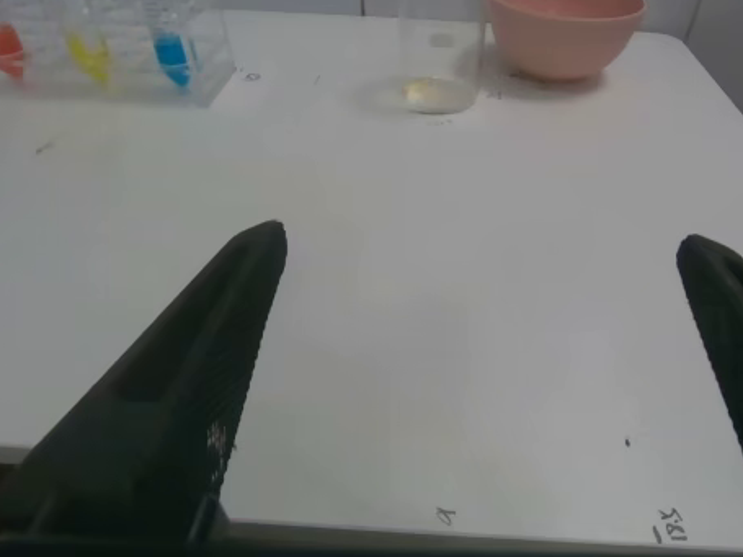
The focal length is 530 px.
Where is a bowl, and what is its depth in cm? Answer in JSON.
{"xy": [569, 51], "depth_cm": 46.9}
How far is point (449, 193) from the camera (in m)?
0.379
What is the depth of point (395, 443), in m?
0.236
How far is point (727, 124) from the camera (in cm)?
47.5
